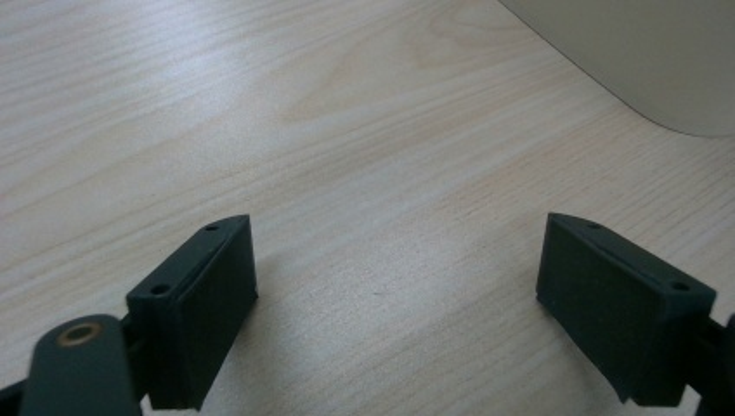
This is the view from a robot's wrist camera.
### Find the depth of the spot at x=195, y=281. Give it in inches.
It's roughly 2.5 in from the lens.

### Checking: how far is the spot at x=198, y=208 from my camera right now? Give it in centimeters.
Close to 11.5 cm.

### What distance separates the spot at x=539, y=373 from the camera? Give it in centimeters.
I'd say 9.3 cm.

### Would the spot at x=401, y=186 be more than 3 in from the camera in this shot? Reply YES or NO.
YES

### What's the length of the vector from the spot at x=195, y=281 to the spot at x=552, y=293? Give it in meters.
About 0.078 m, straight-line.

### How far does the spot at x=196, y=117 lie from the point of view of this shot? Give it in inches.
Close to 5.2 in.

